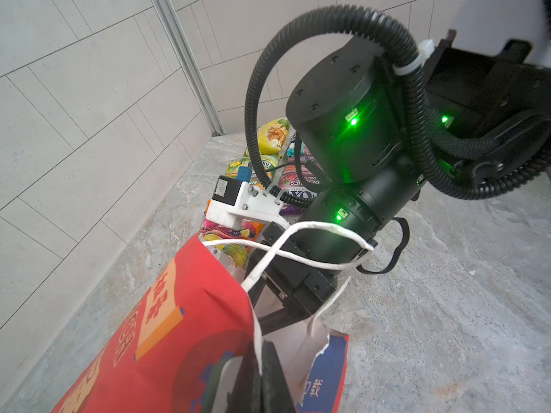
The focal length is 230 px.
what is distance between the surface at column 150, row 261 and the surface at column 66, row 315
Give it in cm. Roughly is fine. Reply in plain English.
My estimate is 19cm.
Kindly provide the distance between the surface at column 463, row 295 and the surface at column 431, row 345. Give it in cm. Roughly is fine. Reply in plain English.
About 7cm, straight-line.
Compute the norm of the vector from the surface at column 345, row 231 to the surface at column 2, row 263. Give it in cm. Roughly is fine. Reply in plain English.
Looks like 53cm.
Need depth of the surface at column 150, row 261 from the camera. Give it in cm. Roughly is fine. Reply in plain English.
The surface at column 150, row 261 sits about 44cm away.
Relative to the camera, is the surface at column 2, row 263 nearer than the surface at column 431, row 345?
No.
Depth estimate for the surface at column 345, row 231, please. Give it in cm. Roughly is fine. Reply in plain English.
16cm.
